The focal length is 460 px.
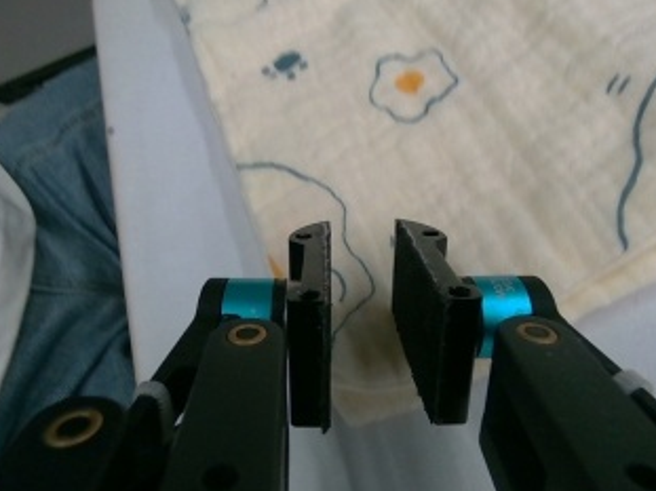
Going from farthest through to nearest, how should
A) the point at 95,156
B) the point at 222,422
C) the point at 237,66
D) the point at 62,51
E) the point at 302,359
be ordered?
the point at 62,51, the point at 95,156, the point at 237,66, the point at 302,359, the point at 222,422

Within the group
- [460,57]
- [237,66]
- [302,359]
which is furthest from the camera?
[237,66]

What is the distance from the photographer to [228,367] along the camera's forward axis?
0.198 feet

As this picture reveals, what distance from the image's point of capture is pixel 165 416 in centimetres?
6.2

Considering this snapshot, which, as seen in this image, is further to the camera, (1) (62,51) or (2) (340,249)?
(1) (62,51)

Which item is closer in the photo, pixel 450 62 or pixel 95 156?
pixel 450 62

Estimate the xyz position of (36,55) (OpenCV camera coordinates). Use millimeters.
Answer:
(-883, -576, 1354)

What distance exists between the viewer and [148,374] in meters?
0.125

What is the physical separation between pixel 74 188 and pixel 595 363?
31.8 cm

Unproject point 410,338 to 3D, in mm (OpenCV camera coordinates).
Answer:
(16, 18, 89)

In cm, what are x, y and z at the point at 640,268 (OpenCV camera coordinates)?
(7.3, 0.5, 10.9)

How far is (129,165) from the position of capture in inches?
6.69

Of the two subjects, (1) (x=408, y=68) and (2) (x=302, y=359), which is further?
(1) (x=408, y=68)

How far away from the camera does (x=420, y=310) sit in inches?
3.25

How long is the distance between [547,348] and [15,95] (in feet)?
5.235

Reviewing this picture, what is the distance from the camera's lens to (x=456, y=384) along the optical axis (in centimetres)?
7.5

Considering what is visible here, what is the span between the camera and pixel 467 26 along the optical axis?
16.0 cm

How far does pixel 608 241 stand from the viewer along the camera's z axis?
4.48 inches

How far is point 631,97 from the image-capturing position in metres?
0.131

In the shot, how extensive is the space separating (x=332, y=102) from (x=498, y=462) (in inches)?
4.93

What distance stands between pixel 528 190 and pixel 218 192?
95 mm

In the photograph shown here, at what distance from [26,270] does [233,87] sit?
0.169 metres

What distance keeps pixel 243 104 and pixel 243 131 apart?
0.014 m
